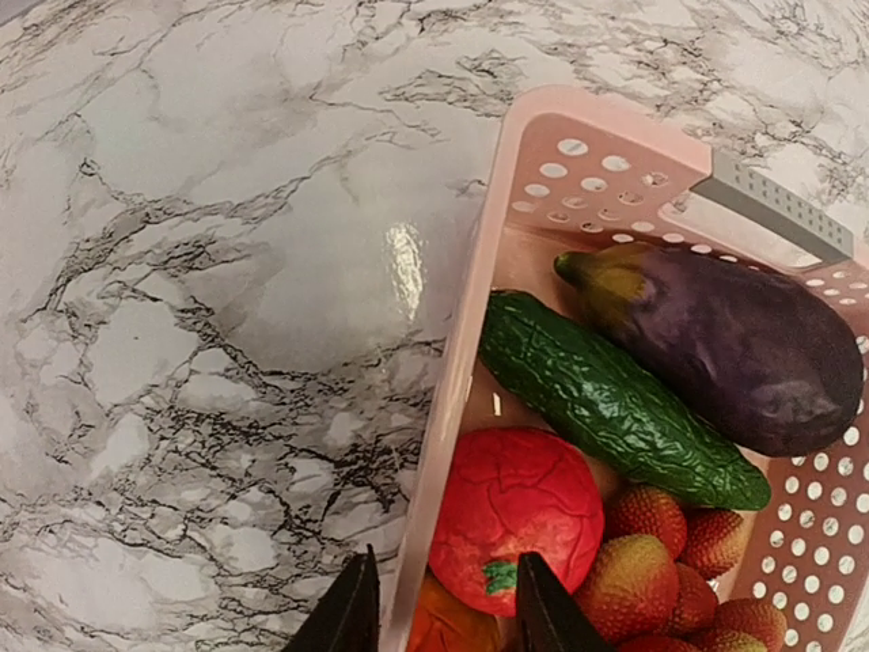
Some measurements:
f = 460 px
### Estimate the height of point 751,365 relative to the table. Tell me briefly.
It's 6.3cm up.

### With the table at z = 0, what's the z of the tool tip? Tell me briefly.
The drop is 8.9cm.

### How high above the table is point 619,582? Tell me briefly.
Its height is 6.4cm.

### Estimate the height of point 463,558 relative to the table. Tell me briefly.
Its height is 6.2cm.

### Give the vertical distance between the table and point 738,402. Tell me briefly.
Its height is 5.7cm.

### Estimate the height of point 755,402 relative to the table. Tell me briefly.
Its height is 6.1cm.

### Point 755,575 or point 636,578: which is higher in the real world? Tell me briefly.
Point 636,578 is higher.

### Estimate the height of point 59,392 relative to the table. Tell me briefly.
Its height is 0.0cm.

